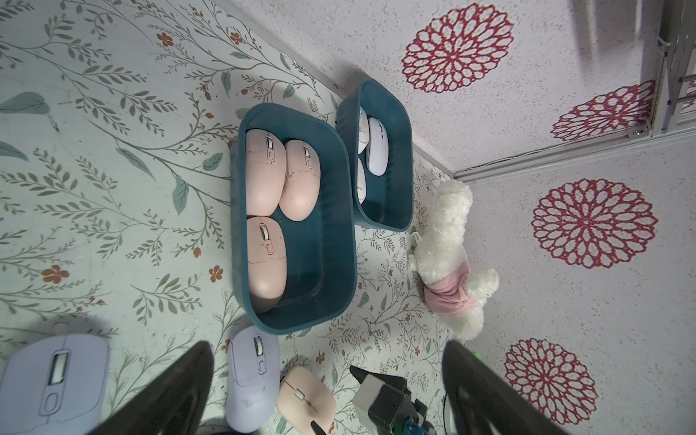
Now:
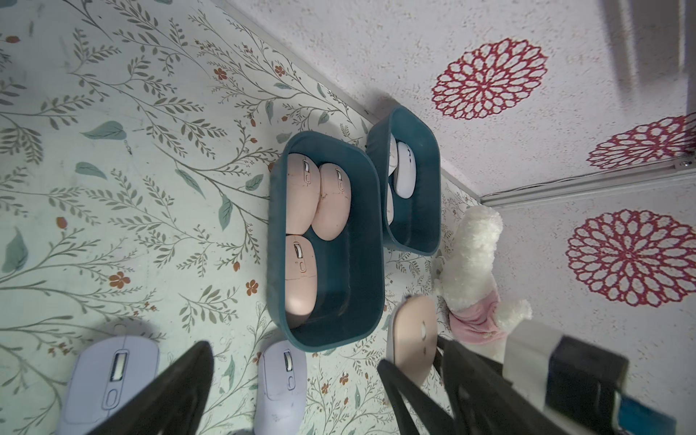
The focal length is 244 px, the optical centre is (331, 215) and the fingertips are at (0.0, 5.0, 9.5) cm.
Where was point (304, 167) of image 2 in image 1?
[267, 144]
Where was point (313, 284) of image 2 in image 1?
[282, 266]
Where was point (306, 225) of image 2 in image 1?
[273, 205]
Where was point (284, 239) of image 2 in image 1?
[245, 221]
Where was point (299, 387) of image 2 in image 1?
[271, 370]
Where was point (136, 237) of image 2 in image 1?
[73, 226]
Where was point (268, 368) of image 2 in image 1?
[236, 355]
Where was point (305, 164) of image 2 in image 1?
[269, 140]
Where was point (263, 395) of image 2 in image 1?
[233, 382]
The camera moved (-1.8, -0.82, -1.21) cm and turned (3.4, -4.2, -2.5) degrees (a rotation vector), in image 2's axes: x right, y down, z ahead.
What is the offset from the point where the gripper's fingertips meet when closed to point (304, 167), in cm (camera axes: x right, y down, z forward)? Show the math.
Same point in image 1: (267, 144)
Lens distortion: small
With the camera's turn undone = (267, 144) rotated by (-3.4, 4.2, 2.5) degrees = (289, 158)
Disparity in x = 289 − 304 = -15 px
Pixels from centre = 289 − 331 = -42 px
Depth = (focal length × move right − pixels from centre × move ahead) / disparity = (244 × (-1.8) − (-42) × (-1.21)) / (-15) = (-439.2 − 50.82) / (-15) = -490.02 / (-15) = 32.7 cm
Right of the camera ≈ -3.6 cm
Down from the camera ≈ -6.0 cm
From the fingertips = (right, down, depth) − fingertips = (-3.6, -6.0, 32.7) − (0.0, 5.0, 9.5) = (-3.6, -11.0, 23.2) cm
Between the fingers? no
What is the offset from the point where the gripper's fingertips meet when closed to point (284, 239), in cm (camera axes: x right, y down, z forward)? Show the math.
Same point in image 1: (245, 221)
Lens distortion: small
With the camera's turn undone = (245, 221) rotated by (-3.4, 4.2, 2.5) degrees = (264, 232)
Disparity in x = 264 − 284 = -20 px
Pixels from centre = 264 − 331 = -67 px
Depth = (focal length × move right − pixels from centre × move ahead) / disparity = (244 × (-1.8) − (-67) × (-1.21)) / (-20) = (-439.2 − 81.07) / (-20) = -520.27 / (-20) = 26.0 cm
Right of the camera ≈ -5.0 cm
Down from the camera ≈ 2.4 cm
From the fingertips = (right, down, depth) − fingertips = (-5.0, 2.4, 26.0) − (0.0, 5.0, 9.5) = (-5.0, -2.6, 16.5) cm
Between the fingers? no
